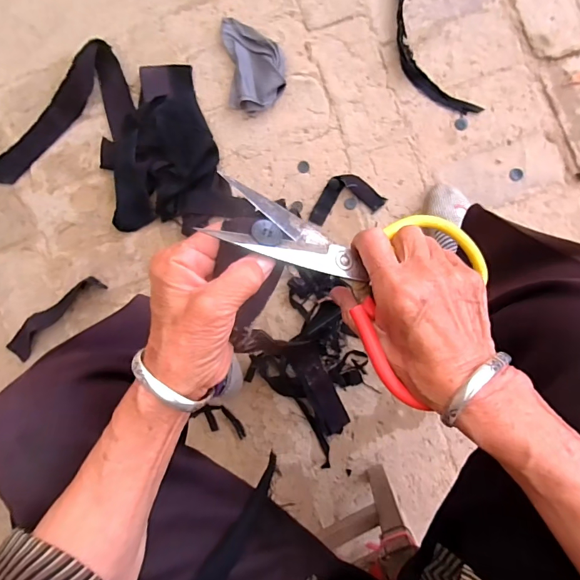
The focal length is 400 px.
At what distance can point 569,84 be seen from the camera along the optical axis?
713 millimetres

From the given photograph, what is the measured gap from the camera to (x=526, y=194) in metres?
0.711

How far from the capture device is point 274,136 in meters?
0.757

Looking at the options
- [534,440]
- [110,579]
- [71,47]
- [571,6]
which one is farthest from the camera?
[71,47]

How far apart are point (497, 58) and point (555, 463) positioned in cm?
74.2

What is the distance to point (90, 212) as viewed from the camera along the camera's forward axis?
0.783m

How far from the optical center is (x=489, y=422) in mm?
244

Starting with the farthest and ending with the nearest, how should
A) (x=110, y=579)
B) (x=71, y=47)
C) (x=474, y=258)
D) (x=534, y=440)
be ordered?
(x=71, y=47)
(x=474, y=258)
(x=110, y=579)
(x=534, y=440)

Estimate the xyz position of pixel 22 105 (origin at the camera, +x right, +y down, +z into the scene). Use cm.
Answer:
(-53.5, -37.0, 81.0)

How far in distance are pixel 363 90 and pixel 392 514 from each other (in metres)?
0.699

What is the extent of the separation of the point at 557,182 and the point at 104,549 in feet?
2.690

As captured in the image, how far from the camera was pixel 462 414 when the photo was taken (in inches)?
9.86

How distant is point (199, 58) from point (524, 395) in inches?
31.37

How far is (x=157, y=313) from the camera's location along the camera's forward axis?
25.2 centimetres

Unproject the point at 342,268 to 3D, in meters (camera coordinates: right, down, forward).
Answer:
(0.036, -0.015, 0.279)

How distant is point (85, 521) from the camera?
0.846ft

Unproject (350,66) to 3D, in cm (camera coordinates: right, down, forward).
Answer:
(11.3, -41.4, 74.9)

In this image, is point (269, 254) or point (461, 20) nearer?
point (269, 254)

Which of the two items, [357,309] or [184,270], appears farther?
[357,309]

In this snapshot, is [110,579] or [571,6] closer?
[110,579]

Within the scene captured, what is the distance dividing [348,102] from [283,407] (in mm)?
573

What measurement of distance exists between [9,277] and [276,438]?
613 mm

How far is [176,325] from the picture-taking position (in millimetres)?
246
